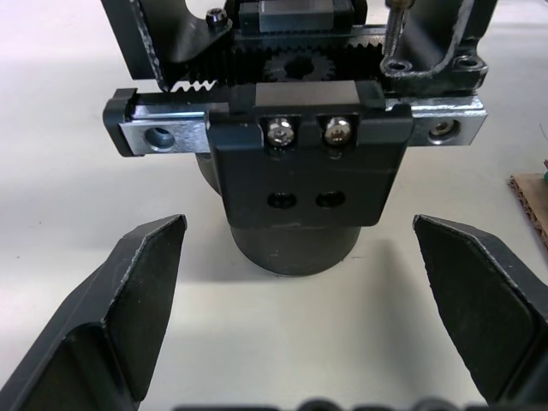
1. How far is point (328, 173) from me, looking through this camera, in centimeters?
6.1
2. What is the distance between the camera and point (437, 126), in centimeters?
6.6
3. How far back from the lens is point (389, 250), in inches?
4.4
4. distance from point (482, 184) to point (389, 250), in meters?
0.050
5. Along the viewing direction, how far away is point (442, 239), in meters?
0.084
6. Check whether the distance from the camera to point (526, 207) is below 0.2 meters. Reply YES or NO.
YES.
